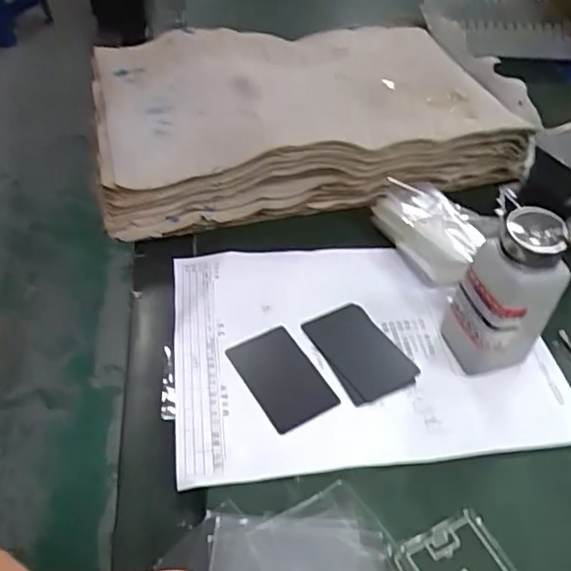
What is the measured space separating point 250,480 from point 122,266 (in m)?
1.370

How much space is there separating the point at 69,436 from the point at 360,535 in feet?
3.391

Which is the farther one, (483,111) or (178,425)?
(483,111)

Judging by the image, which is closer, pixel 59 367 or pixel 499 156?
pixel 499 156

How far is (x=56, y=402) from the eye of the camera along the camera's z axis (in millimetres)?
1300

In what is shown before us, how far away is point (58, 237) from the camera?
71.37 inches

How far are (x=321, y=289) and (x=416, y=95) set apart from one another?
32.8 centimetres

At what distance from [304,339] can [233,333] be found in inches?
2.26

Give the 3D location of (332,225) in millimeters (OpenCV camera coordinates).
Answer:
(46, -60, 564)

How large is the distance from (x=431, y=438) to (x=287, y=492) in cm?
11.0

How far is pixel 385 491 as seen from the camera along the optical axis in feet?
1.227

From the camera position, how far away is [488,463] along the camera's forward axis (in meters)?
0.393

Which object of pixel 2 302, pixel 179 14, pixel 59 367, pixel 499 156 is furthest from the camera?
pixel 2 302

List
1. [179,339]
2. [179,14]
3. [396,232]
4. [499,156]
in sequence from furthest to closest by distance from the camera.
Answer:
[179,14], [499,156], [396,232], [179,339]

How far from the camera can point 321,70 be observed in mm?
637

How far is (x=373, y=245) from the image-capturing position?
541mm

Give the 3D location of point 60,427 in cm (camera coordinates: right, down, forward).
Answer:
(-49.3, 31.1, 125.3)

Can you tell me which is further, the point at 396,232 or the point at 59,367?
the point at 59,367

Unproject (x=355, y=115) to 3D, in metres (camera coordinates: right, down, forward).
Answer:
(0.090, -0.220, 0.739)

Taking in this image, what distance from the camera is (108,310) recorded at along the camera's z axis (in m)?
1.682

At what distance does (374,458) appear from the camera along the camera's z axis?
39.0 centimetres

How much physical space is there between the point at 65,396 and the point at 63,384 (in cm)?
3.2

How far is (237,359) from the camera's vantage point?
443 millimetres
